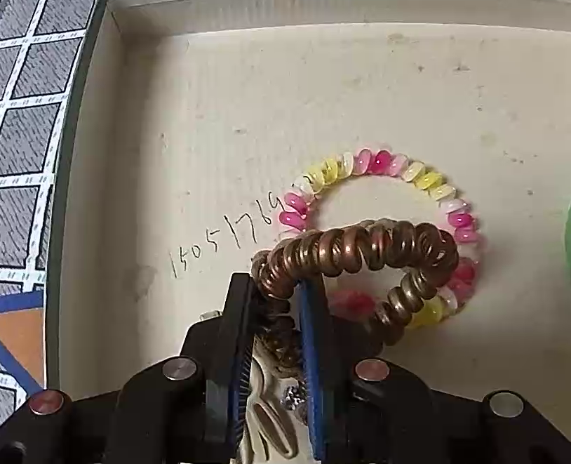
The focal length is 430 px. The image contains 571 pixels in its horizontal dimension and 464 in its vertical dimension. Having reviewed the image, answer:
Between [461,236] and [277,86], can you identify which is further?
[277,86]

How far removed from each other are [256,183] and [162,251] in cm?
4.3

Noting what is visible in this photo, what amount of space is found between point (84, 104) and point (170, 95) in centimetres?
4.0

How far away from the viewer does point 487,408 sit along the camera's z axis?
0.224 feet

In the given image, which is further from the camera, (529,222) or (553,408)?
(529,222)

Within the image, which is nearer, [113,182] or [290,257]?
[290,257]

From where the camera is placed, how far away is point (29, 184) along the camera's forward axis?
16.2 centimetres

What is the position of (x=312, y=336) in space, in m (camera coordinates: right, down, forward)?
(0.006, 0.023, 0.094)

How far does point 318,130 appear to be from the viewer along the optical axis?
166 mm

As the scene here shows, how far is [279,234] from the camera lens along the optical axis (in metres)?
0.153

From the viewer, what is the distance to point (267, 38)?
0.182 meters

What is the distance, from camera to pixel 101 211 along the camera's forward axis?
15.0cm

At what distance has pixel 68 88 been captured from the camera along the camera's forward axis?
178 mm

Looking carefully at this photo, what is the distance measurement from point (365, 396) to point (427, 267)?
0.048 meters

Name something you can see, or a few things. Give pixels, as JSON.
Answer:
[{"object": "pink-and-yellow beaded bracelet", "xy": [386, 166]}, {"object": "coppery spiral coil hair tie", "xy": [365, 250]}]

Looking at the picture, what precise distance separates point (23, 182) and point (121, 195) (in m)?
0.051

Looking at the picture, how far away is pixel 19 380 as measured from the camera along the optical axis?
0.138m

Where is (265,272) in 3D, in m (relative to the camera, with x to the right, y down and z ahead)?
(-0.005, 0.011, 0.115)
